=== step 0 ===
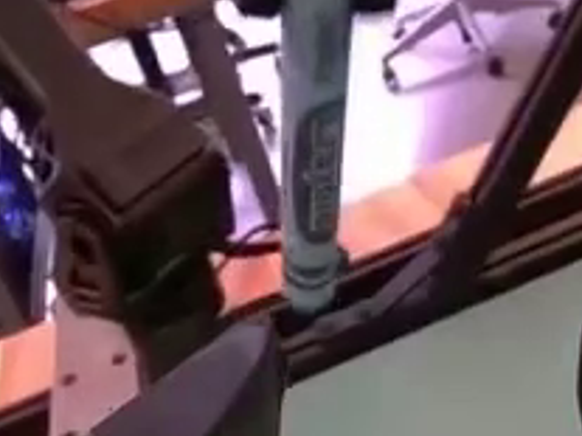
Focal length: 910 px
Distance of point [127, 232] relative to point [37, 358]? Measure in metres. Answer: 0.187 meters
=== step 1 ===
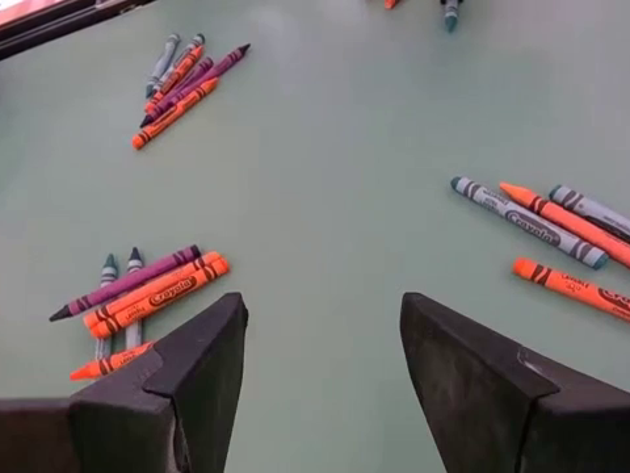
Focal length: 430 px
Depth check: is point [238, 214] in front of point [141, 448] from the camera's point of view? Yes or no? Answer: no
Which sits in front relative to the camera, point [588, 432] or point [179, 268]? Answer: point [588, 432]
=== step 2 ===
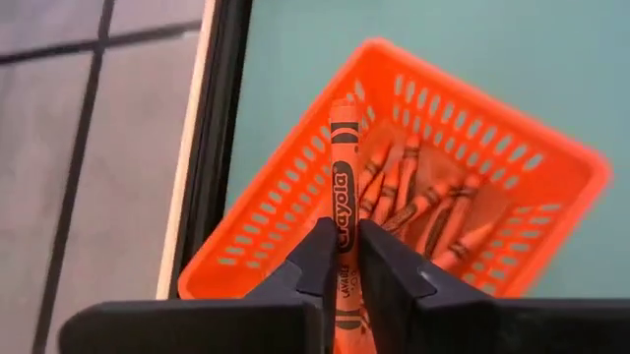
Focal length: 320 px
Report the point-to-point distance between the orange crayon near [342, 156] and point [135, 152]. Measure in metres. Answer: 1.179 meters
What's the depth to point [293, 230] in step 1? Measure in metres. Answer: 0.262 meters
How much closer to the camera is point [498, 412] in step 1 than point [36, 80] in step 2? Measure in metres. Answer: 1.341 meters
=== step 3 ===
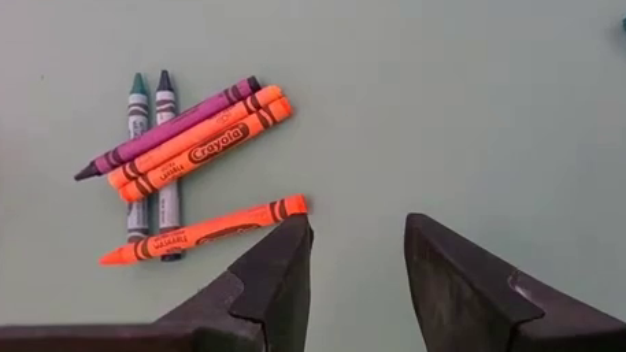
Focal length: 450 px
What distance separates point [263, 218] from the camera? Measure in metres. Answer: 0.179 meters
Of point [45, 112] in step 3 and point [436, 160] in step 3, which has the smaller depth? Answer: point [436, 160] in step 3
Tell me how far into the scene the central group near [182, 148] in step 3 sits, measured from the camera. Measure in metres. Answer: 0.192 meters
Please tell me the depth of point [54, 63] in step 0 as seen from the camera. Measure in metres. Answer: 0.457 meters
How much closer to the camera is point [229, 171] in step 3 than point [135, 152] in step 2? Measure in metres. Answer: 0.889 meters
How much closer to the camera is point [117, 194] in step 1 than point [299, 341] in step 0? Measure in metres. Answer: 0.173 meters
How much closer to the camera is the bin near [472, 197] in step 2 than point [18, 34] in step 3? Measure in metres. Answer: 0.096 meters
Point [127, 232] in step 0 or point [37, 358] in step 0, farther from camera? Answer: point [37, 358] in step 0
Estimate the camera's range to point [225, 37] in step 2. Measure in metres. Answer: 0.263 meters
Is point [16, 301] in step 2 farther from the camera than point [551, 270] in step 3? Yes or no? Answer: yes
